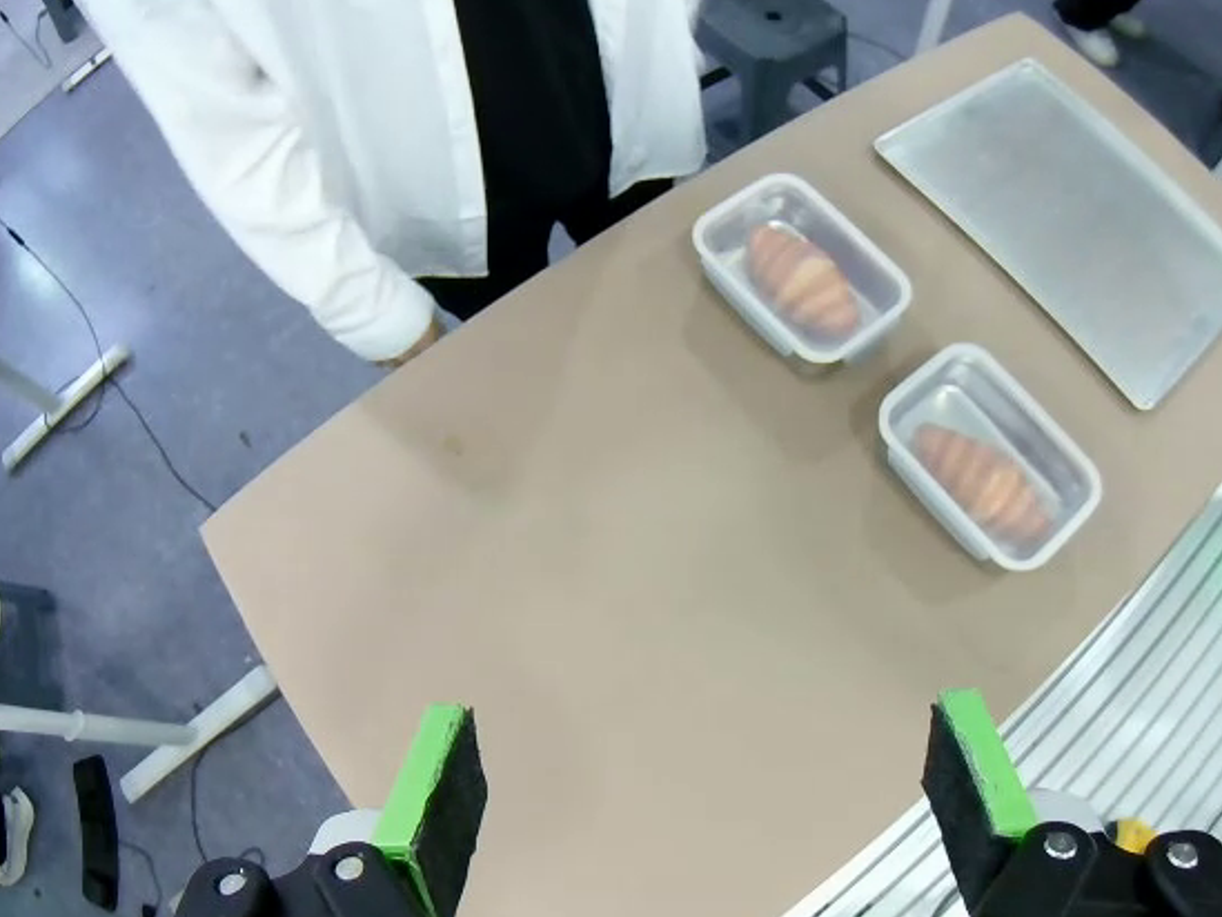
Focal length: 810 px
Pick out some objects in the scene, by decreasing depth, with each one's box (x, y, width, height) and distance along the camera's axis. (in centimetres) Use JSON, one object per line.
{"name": "croissant", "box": [748, 225, 111, 113], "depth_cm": 75.6}
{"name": "clear plastic container", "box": [692, 174, 221, 191], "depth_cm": 72.9}
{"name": "clear plastic container", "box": [879, 343, 223, 227], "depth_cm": 71.8}
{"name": "croissant", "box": [910, 423, 141, 122], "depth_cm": 65.9}

